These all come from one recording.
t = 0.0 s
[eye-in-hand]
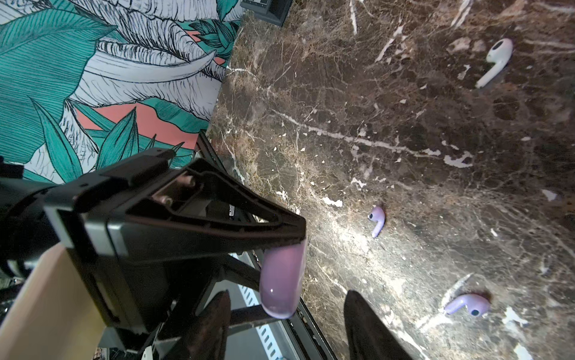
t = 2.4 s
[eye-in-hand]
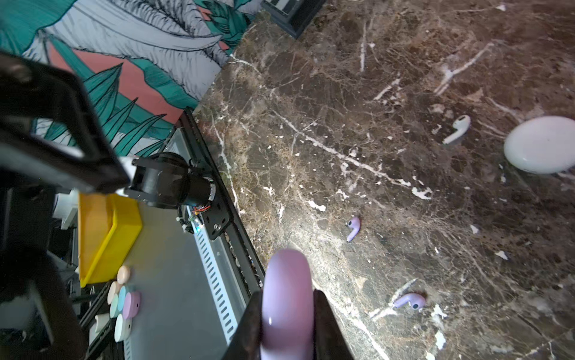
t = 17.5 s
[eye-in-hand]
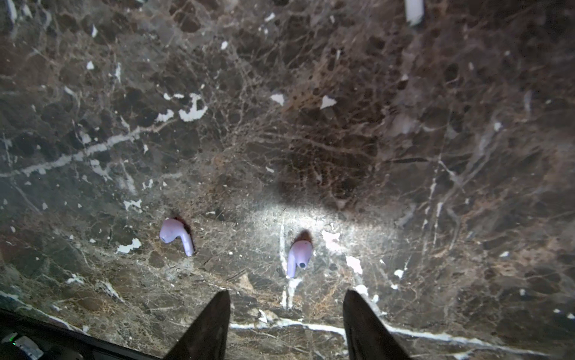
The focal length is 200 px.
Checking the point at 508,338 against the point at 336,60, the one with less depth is the point at 336,60.
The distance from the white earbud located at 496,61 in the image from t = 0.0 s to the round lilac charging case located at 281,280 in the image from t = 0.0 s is 23.2 cm.
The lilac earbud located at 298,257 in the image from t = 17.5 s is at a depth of 13.1 cm.
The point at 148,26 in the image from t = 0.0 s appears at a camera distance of 45.8 cm.
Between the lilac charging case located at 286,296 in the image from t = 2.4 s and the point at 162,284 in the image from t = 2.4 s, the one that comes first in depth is the lilac charging case located at 286,296 in the image from t = 2.4 s.
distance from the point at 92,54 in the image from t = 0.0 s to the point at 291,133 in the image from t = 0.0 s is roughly 47.7 cm
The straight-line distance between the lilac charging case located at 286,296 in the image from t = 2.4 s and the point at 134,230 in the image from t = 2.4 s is 70.8 cm.
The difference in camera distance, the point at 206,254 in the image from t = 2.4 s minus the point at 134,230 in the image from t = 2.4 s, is -17.9 cm.
